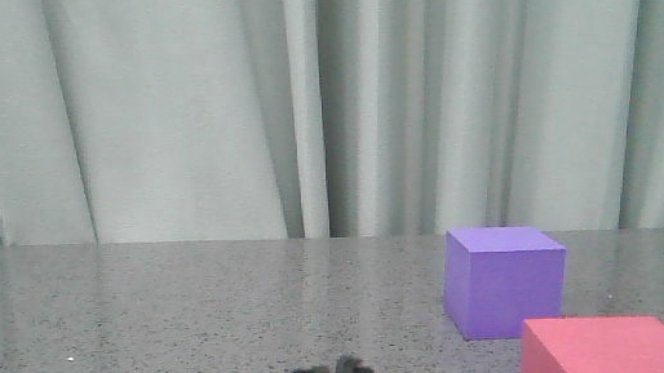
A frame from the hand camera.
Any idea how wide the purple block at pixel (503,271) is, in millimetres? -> 80 mm
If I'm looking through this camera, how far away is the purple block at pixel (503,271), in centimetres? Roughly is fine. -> 40 cm
